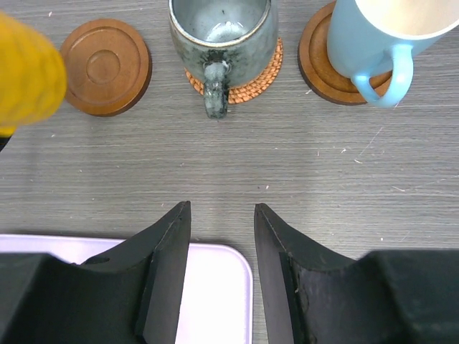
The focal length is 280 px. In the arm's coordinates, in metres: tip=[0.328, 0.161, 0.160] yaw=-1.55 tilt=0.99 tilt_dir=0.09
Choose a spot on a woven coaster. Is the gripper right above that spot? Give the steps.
Woven coaster: pixel (246, 92)
Spot straight below the gripper: (239, 208)
Gap right in the image ≈ 0.009 m
Gap up in the image ≈ 0.121 m
Image right, in the arm's axes = (cos(yaw), sin(yaw)) = (cos(-1.55), sin(-1.55)) = (0.021, -1.000)
Image up, in the arm's axes = (-sin(yaw), cos(yaw)) = (1.000, 0.021)
Move = gap right · image right + gap up · image up = 0.009 · (0.021, -1.000) + 0.121 · (1.000, 0.021) = (0.121, -0.006) m
Target = tip + move = (0.328, 0.161) + (0.121, -0.006) = (0.449, 0.155) m
Length of the move = √(0.121² + (-0.006)²) = 0.121 m
Lined up (within 0.02 m)? 0.121 ≥ 0.02, so no
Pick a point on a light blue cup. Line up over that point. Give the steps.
Light blue cup: pixel (376, 36)
Spot straight below the gripper: (239, 208)
Gap right in the image ≈ 0.101 m
Gap up in the image ≈ 0.117 m
Image right, in the arm's axes = (cos(yaw), sin(yaw)) = (cos(-1.55), sin(-1.55)) = (0.021, -1.000)
Image up, in the arm's axes = (-sin(yaw), cos(yaw)) = (1.000, 0.021)
Move = gap right · image right + gap up · image up = 0.101 · (0.021, -1.000) + 0.117 · (1.000, 0.021) = (0.119, -0.099) m
Target = tip + move = (0.328, 0.161) + (0.119, -0.099) = (0.447, 0.062) m
Length of the move = √(0.119² + (-0.099)²) = 0.155 m
Already lined up (within 0.02 m)? 0.155 ≥ 0.02, so no
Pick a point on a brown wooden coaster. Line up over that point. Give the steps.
Brown wooden coaster: pixel (105, 54)
Spot straight below the gripper: (239, 208)
Gap right in the image ≈ -0.148 m
Gap up in the image ≈ 0.173 m
Image right, in the arm's axes = (cos(yaw), sin(yaw)) = (cos(-1.55), sin(-1.55)) = (0.021, -1.000)
Image up, in the arm's axes = (-sin(yaw), cos(yaw)) = (1.000, 0.021)
Move = gap right · image right + gap up · image up = -0.148 · (0.021, -1.000) + 0.173 · (1.000, 0.021) = (0.170, 0.152) m
Target = tip + move = (0.328, 0.161) + (0.170, 0.152) = (0.498, 0.313) m
Length of the move = √(0.170² + 0.152²) = 0.228 m
Already lined up (within 0.02 m)? 0.228 ≥ 0.02, so no
